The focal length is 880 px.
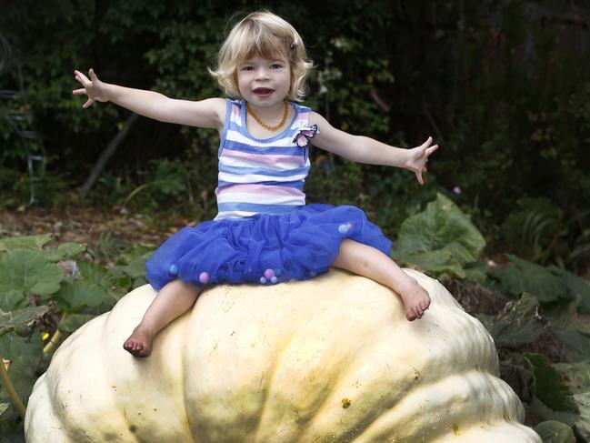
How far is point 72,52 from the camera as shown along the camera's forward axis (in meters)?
6.47

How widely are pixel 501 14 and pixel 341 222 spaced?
5084 mm

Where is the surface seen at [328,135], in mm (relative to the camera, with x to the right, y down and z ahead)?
(94, -238, 2445)

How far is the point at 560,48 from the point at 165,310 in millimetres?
4402

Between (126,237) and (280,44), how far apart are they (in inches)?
138

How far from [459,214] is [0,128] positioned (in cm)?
411

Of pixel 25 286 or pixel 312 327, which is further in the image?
pixel 25 286

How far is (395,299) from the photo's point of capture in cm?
207

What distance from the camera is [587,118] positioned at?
5371 millimetres

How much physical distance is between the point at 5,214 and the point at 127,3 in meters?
1.74

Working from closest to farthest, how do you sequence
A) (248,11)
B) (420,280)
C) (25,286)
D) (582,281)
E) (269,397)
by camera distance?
(269,397) → (420,280) → (25,286) → (582,281) → (248,11)

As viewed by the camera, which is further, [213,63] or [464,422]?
[213,63]

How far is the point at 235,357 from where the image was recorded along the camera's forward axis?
193 centimetres

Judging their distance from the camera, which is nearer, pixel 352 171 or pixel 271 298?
pixel 271 298

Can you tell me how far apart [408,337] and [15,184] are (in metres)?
5.00

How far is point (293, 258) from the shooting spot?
2082 millimetres

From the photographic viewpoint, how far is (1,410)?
216 centimetres

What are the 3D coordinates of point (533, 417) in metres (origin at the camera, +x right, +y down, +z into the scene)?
(0.75, 0.61, 2.76)

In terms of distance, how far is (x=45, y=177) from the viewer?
650cm

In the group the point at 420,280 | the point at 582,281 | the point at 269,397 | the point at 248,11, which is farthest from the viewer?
the point at 248,11

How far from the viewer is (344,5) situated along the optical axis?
22.1 ft

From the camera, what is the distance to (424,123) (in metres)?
7.46

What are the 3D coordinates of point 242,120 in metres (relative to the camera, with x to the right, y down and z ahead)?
(-0.14, -0.27, 2.36)
